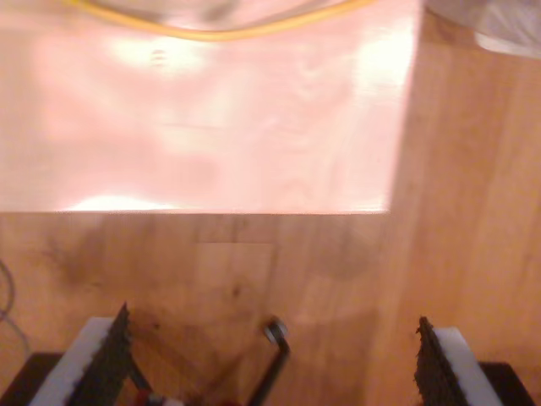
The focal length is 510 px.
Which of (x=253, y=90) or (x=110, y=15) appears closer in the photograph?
(x=110, y=15)

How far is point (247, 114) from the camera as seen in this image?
30.8 cm

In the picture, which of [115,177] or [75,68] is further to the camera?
[115,177]

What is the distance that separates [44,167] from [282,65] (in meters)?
0.150

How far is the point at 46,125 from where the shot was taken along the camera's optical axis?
29.1cm

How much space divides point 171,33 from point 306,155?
108 mm

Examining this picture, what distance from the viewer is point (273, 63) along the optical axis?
0.982 feet

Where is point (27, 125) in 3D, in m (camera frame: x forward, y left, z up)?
(0.288, 0.138, 0.042)

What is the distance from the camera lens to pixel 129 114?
0.991 ft

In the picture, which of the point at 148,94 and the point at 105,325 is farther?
the point at 148,94

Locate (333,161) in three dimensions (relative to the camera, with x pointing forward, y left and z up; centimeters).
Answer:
(33.4, -3.7, 2.6)

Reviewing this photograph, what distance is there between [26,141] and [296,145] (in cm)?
15.5

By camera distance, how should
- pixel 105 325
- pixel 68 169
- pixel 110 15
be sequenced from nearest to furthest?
1. pixel 105 325
2. pixel 110 15
3. pixel 68 169

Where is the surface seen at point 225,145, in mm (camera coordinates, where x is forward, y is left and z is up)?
(312, 31, 34)

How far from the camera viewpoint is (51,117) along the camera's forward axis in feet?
0.952

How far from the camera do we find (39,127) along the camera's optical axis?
0.290 m

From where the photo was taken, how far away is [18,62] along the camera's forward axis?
0.276 m

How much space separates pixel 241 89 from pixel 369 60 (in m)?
0.080

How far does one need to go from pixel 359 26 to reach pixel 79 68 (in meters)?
0.161

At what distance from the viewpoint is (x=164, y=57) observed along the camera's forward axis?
288 mm

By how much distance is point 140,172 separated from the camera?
0.316 meters

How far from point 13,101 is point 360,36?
0.651 feet

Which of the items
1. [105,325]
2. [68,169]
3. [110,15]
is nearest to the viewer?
[105,325]
